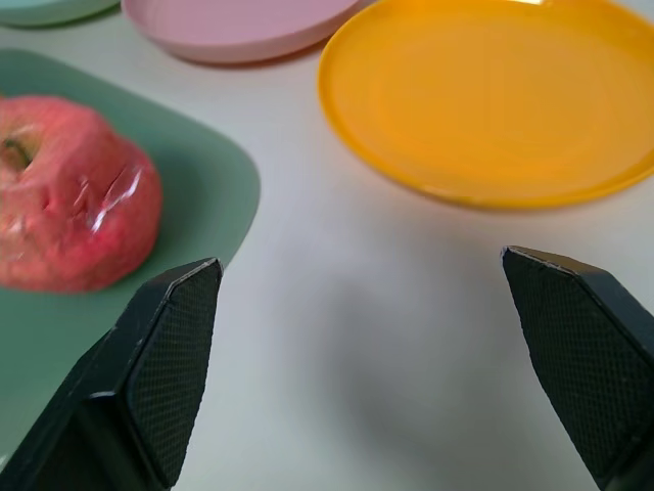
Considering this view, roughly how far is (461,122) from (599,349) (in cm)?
18.3

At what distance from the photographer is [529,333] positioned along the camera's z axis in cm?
8.9

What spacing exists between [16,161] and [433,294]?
169 millimetres

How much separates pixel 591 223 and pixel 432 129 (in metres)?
0.092

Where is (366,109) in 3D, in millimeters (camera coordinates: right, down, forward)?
(26, -80, 238)

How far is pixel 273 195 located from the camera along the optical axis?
0.215 m

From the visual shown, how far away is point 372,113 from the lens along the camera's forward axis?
237 millimetres

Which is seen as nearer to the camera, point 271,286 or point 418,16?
point 271,286

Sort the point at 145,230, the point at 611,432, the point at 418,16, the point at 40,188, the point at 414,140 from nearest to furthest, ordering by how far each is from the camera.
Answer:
the point at 611,432, the point at 40,188, the point at 145,230, the point at 414,140, the point at 418,16

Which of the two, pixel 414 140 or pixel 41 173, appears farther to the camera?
pixel 414 140

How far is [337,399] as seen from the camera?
15.2 cm

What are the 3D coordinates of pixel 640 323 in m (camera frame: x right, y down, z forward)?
(0.050, 0.012, 0.063)

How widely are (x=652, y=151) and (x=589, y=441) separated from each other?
0.618ft

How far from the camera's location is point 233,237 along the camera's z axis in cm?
20.2

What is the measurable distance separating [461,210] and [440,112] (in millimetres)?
68

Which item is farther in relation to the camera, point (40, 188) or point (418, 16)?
point (418, 16)

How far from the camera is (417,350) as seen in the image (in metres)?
0.158

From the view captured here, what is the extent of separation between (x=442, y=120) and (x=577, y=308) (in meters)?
0.177

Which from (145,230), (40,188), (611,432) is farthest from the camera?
(145,230)

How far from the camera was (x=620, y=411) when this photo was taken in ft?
0.204

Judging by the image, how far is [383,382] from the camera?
153mm

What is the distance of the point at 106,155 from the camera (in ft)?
0.510

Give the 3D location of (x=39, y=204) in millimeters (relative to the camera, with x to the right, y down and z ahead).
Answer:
(-95, -14, 134)
